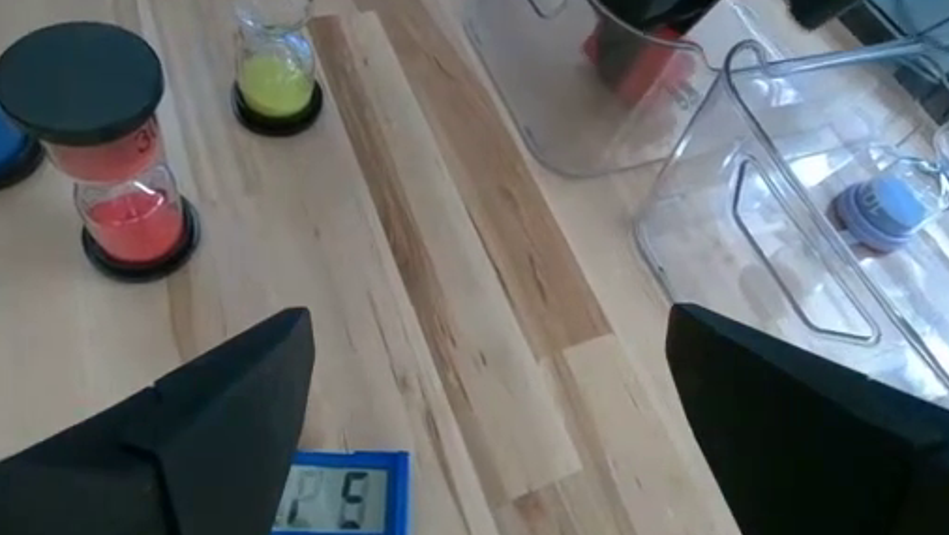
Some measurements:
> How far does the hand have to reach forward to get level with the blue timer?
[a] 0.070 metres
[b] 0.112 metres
a
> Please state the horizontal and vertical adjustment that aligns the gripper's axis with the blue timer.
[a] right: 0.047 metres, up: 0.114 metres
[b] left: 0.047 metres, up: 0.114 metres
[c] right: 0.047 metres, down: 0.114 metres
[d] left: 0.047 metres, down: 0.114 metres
d
